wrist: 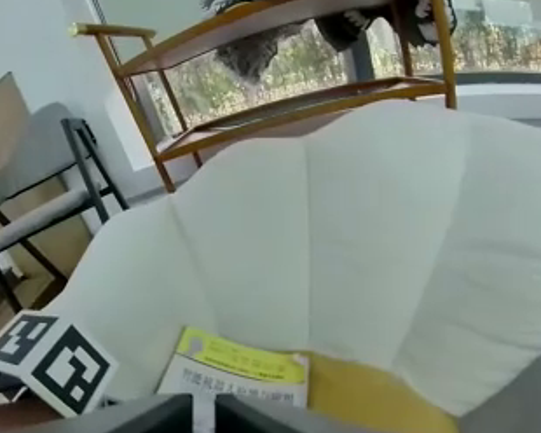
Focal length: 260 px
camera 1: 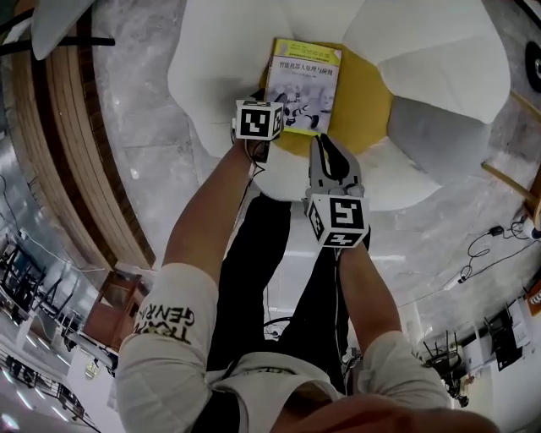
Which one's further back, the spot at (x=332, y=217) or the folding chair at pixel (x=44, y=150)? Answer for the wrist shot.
folding chair at pixel (x=44, y=150)

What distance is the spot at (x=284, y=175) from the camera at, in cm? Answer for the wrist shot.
43.1

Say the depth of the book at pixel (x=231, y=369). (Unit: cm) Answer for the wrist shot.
31.3

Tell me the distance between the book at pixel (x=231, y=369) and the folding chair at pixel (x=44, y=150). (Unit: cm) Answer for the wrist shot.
100.9

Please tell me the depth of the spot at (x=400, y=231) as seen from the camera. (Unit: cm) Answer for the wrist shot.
35.5

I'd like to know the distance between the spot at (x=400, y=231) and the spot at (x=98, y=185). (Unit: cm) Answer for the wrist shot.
81.6

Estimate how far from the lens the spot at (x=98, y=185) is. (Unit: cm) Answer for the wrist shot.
72.9

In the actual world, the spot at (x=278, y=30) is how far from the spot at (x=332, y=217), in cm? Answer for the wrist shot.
59.4

